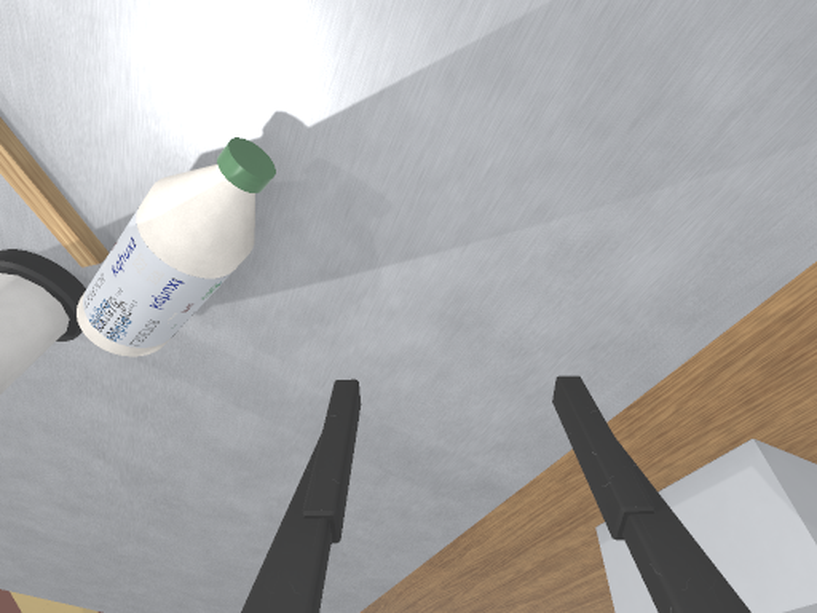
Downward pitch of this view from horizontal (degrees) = 50
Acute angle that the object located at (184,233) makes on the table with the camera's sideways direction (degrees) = 45
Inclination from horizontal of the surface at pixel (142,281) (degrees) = 7
